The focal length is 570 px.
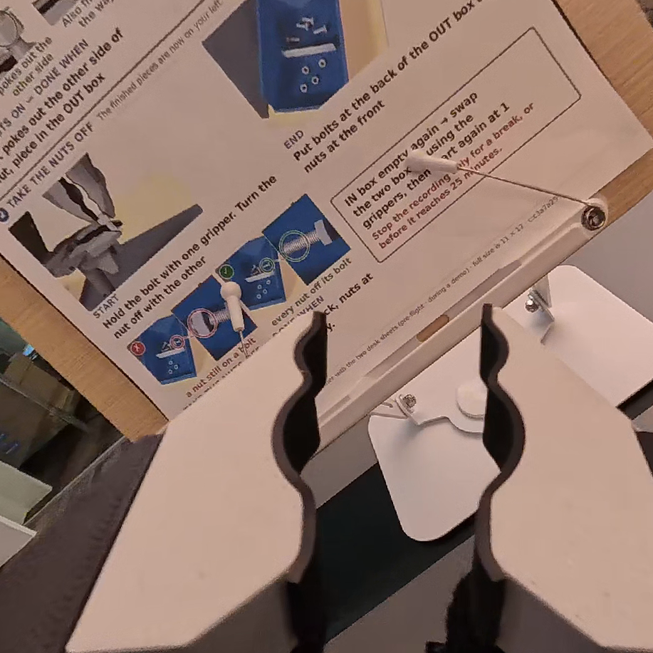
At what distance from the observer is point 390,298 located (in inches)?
11.65

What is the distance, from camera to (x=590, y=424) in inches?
3.46

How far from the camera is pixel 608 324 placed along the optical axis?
1.281ft

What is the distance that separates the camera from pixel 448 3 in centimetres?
26.9

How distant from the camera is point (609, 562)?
0.215 ft

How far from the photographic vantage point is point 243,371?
11.2cm

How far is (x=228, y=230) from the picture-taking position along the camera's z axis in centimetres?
30.2

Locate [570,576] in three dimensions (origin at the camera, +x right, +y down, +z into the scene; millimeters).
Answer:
(30, 31, 64)

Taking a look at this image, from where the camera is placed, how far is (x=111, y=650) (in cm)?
6.5

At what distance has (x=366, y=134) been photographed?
0.935 ft
